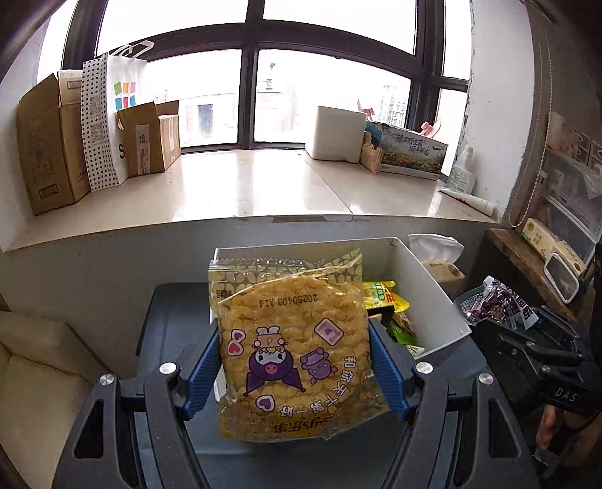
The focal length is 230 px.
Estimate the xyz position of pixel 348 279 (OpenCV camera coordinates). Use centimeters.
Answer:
(2.7, 1.0, 12.1)

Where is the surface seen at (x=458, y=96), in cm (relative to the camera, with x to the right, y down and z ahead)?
(63.6, -64.7, 56.3)

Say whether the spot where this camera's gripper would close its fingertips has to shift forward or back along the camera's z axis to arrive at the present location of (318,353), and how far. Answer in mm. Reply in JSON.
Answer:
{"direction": "back", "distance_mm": 32}

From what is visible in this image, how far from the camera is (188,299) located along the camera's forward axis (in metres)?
0.376

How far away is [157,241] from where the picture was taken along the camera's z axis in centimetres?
34.0

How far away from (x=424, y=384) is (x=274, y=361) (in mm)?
64

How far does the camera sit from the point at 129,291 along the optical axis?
1.255ft

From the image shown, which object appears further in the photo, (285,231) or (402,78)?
(402,78)

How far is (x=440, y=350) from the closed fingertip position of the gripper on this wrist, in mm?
180

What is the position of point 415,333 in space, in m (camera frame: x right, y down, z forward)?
(0.186, 0.114, 0.318)

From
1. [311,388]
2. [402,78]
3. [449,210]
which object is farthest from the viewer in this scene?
[402,78]

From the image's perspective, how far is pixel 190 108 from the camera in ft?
2.119

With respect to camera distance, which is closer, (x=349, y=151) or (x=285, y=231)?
(x=285, y=231)

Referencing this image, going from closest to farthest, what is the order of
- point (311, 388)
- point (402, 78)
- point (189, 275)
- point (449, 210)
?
1. point (311, 388)
2. point (189, 275)
3. point (449, 210)
4. point (402, 78)

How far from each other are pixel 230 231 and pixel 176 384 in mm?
317

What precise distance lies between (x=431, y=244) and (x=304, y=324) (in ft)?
1.125

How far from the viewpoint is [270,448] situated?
204mm

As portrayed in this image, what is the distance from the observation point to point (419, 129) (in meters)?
0.808

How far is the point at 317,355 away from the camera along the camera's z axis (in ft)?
0.322

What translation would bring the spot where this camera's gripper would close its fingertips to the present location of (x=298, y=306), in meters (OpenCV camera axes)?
(0.001, -0.013, -0.021)

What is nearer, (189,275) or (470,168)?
(189,275)

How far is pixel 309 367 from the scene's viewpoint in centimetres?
9.5

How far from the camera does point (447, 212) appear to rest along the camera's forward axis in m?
0.483

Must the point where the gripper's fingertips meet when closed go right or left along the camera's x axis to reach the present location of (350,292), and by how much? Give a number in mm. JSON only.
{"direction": "right", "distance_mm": 28}

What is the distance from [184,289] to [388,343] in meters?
0.393

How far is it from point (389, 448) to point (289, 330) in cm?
25.8
